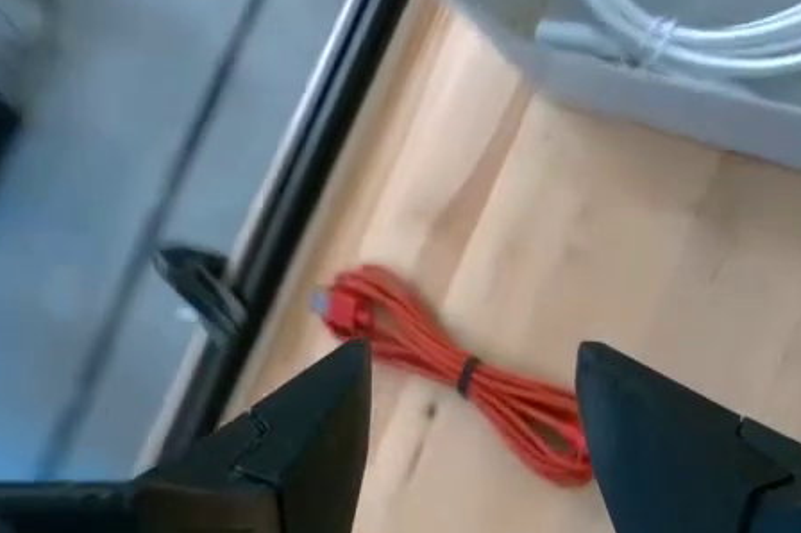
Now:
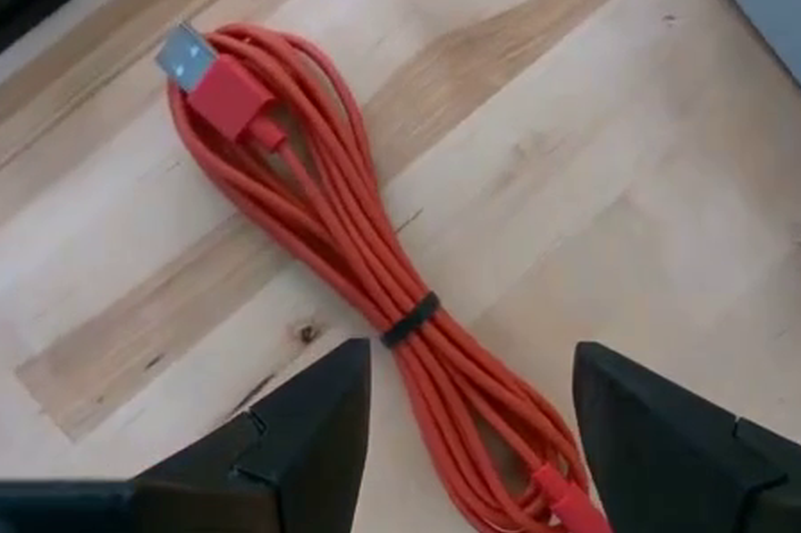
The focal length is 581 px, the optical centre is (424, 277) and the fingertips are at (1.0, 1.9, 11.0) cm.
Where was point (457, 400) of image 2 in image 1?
[511, 412]
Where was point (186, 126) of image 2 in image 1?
[333, 331]
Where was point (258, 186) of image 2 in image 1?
[376, 344]
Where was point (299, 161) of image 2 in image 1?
[388, 323]
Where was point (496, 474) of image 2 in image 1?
[547, 446]
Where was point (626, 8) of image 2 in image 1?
[522, 147]
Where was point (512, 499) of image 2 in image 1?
[560, 457]
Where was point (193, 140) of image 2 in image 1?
[339, 336]
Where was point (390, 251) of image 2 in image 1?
[445, 345]
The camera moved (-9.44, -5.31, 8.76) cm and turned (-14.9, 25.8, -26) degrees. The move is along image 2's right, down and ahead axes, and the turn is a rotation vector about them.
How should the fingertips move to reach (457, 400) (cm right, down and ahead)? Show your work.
Same point in image 1: (511, 412)
Lens distortion: small
Without the rotation = (511, 412) rotated by (14.9, -25.8, 26) degrees = (216, 228)
Disparity in x = 216 − 457 = -241 px
Pixels from centre = 216 − 424 = -208 px
Depth = (focal length × move right − pixels from centre × move ahead) / disparity = (581 × (-9.44) − (-208) × 8.76) / (-241) = (-5484.64 − (-1822.08)) / (-241) = -3662.56 / (-241) = 15.2 cm
Right of the camera = (x − centre x) × depth / focal length = (457 − 424) × 15.2 / 581 = 0.9 cm
Down from the camera = (y − centre y) × depth / focal length = (400 − 277) × 15.2 / 581 = 3.2 cm
From the fingertips = (right, down, depth) − fingertips = (0.9, 3.2, 15.2) − (1.0, 1.9, 11.0) = (-0.1, 1.3, 4.2) cm
Would closing now pinch that exact spot? no
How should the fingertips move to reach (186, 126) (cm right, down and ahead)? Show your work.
Same point in image 1: (333, 331)
Lens distortion: small
Without the rotation = (333, 331) rotated by (14.9, -25.8, 26) degrees = (44, 52)
Disparity in x = 44 − 186 = -142 px
Pixels from centre = 44 − 424 = -380 px
Depth = (focal length × move right − pixels from centre × move ahead) / disparity = (581 × (-9.44) − (-380) × 8.76) / (-142) = (-5484.64 − (-3328.8)) / (-142) = -2155.84 / (-142) = 15.2 cm
Right of the camera = (x − centre x) × depth / focal length = (186 − 424) × 15.2 / 581 = -6.2 cm
Down from the camera = (y − centre y) × depth / focal length = (126 − 277) × 15.2 / 581 = -4.0 cm
From the fingertips = (right, down, depth) − fingertips = (-6.2, -4.0, 15.2) − (1.0, 1.9, 11.0) = (-7.2, -5.9, 4.2) cm
Would closing now pinch that exact spot? no
